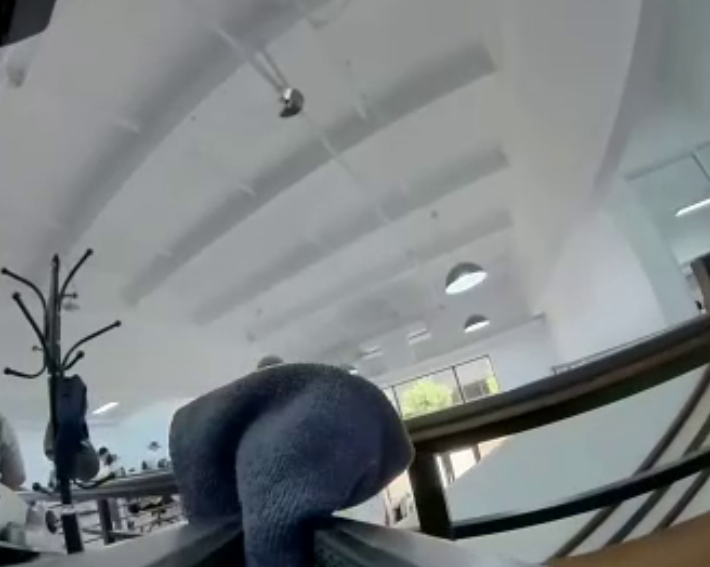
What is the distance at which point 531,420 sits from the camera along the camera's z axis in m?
0.568

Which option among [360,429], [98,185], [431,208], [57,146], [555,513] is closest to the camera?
[360,429]

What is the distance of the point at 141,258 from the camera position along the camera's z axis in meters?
3.969

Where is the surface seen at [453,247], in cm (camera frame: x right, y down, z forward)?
(180.7, -67.5, 623.2)

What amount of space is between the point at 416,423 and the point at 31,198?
13.601 feet

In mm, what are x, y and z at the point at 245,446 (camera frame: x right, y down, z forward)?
(-34, 52, 92)

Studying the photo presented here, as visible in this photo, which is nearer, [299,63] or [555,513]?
[555,513]

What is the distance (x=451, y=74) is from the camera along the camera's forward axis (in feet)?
12.165

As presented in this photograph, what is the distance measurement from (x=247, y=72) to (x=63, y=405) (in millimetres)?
3253

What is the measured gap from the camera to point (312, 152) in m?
3.936

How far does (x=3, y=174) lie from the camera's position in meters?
2.088

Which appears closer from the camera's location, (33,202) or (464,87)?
(33,202)

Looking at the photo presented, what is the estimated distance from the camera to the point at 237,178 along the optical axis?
3781 millimetres

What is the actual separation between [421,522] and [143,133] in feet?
12.211

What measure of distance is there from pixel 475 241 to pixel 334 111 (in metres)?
3.614

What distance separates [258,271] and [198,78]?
3.095 metres

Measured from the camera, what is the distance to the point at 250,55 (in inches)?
104.32

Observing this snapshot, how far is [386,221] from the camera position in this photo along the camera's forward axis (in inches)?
206.58

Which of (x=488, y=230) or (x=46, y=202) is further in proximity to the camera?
(x=488, y=230)

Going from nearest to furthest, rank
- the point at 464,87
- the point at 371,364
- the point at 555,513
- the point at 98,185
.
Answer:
the point at 555,513, the point at 98,185, the point at 464,87, the point at 371,364

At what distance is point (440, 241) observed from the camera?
19.853 feet

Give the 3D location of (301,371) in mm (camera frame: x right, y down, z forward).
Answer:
(-17, 30, 107)

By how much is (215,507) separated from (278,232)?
4.852m
